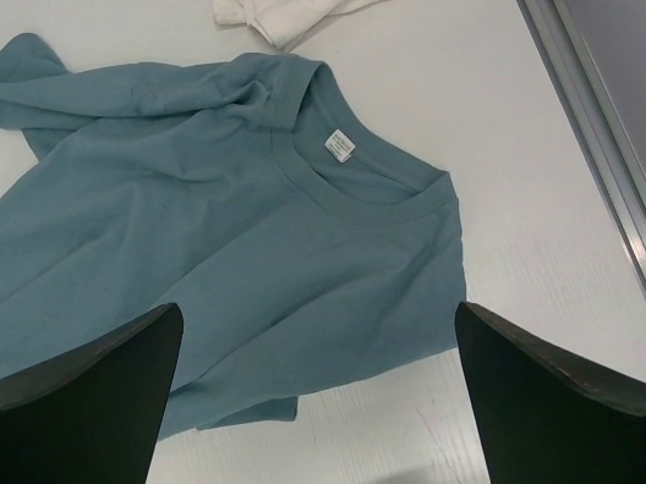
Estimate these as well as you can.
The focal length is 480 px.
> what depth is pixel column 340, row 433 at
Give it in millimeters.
407mm
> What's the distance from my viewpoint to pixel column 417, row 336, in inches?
15.9in
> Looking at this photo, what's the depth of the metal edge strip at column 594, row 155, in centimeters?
43.2cm
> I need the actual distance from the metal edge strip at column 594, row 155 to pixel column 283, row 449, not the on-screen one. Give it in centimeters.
38.2cm
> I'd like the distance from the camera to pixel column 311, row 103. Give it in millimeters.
456mm
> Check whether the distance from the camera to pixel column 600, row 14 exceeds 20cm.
Yes
